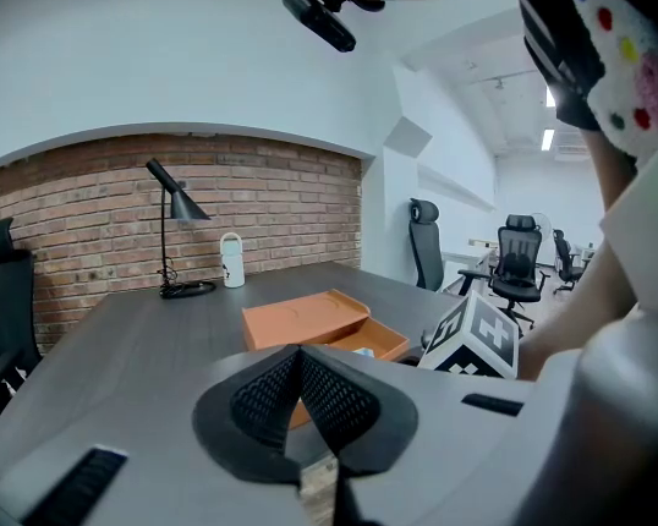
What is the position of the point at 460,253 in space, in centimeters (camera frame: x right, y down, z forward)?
(113.8, -6.7, 145.0)

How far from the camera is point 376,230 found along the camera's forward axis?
3.981 ft

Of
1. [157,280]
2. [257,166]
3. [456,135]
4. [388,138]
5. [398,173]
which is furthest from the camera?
[456,135]

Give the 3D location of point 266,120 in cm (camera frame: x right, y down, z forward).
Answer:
(-26.3, -63.4, 65.2)

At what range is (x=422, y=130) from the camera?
101.7 cm

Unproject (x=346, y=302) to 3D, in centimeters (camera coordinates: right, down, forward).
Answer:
(4.3, 9.5, 44.0)

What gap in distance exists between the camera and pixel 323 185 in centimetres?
105.4

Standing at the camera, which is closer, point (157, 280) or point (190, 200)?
point (190, 200)

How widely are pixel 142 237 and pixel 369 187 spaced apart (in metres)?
1.31

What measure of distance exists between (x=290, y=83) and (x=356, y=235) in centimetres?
100.2

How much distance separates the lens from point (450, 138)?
196.1 centimetres

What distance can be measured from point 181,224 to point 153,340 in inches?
21.30

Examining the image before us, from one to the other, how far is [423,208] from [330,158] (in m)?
0.70

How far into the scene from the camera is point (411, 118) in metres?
0.92

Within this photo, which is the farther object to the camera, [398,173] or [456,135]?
[456,135]

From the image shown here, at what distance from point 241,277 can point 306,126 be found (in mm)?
786

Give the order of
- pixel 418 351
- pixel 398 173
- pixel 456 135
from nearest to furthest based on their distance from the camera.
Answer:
1. pixel 418 351
2. pixel 398 173
3. pixel 456 135

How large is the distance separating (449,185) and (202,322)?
2.76m

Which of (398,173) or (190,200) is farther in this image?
(398,173)

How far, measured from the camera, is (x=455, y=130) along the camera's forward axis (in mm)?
2079

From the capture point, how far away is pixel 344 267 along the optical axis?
3.440ft

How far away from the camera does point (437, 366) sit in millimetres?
137

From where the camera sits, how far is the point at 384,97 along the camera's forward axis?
906 mm
